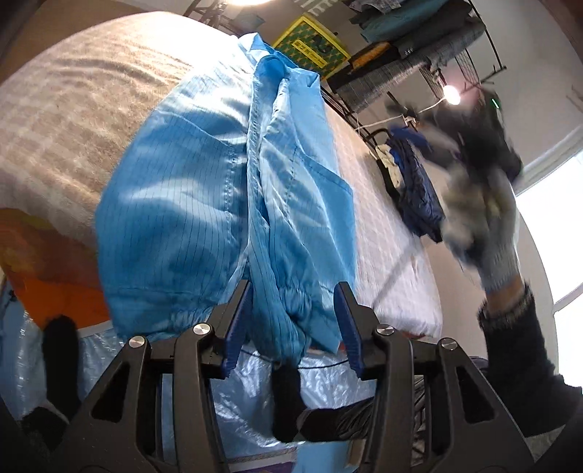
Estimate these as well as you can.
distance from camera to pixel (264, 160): 21.9 centimeters
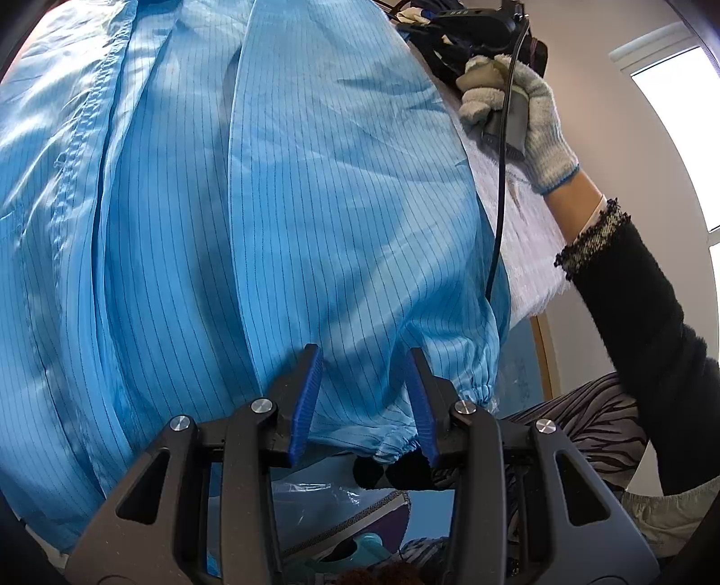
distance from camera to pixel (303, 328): 12.3 centimeters
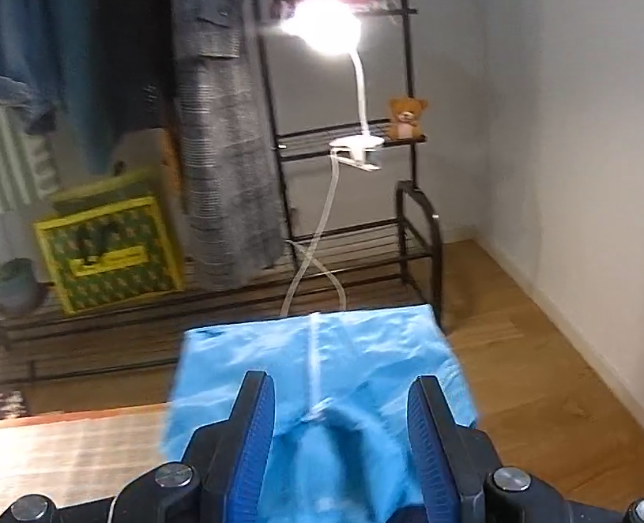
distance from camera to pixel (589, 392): 105.0 centimeters
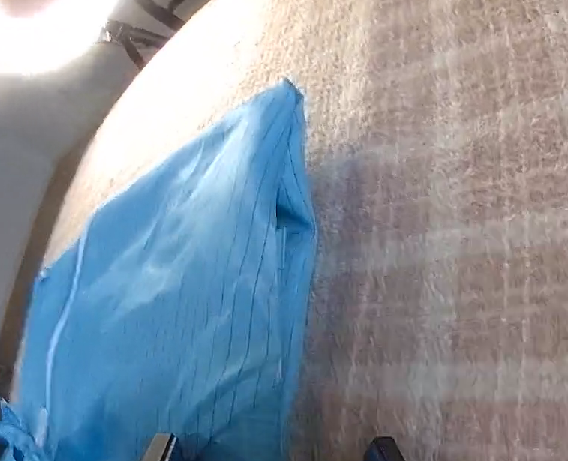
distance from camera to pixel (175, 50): 47.0 centimeters
